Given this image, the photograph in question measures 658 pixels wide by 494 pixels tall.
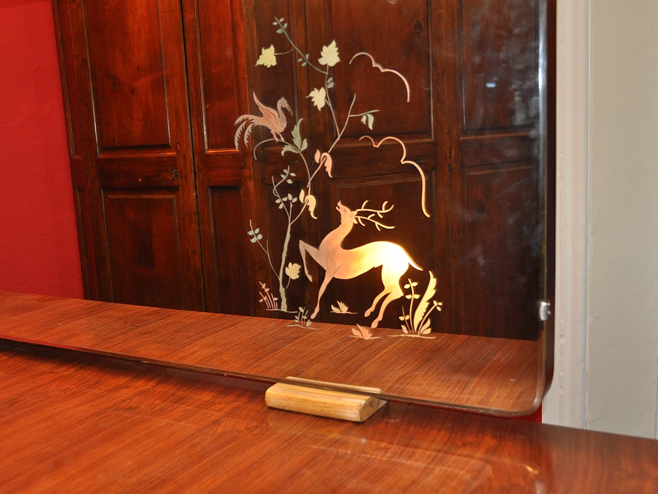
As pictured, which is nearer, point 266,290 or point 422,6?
point 422,6

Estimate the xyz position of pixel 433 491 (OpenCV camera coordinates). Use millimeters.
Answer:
(96, 225, 579)

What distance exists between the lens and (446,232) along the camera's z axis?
73cm

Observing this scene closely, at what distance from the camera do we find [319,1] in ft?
2.58

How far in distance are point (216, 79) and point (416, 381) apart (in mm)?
541

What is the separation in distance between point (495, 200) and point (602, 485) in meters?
0.30

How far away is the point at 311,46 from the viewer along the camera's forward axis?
798mm

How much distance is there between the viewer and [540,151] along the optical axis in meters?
0.63

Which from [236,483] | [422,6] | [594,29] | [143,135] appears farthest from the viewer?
[143,135]

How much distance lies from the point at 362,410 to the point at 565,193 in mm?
430

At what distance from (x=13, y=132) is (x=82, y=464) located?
3.60 ft

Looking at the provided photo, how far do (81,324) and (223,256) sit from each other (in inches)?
11.0

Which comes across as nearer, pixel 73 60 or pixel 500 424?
pixel 500 424

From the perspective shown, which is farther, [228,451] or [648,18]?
[648,18]

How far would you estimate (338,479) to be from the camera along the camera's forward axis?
0.61m

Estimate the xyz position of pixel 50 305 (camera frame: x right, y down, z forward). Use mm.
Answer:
(-530, 111, 1200)

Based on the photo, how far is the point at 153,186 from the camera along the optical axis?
119 cm

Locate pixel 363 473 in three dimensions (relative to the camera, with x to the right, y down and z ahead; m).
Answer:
(0.03, 0.22, 0.62)

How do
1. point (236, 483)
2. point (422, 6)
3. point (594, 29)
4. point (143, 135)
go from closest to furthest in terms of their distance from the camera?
point (236, 483), point (422, 6), point (594, 29), point (143, 135)

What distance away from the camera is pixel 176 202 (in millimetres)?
1154

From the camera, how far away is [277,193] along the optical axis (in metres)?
0.87

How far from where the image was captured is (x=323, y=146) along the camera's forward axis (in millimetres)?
809

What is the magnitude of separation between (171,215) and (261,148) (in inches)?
14.0
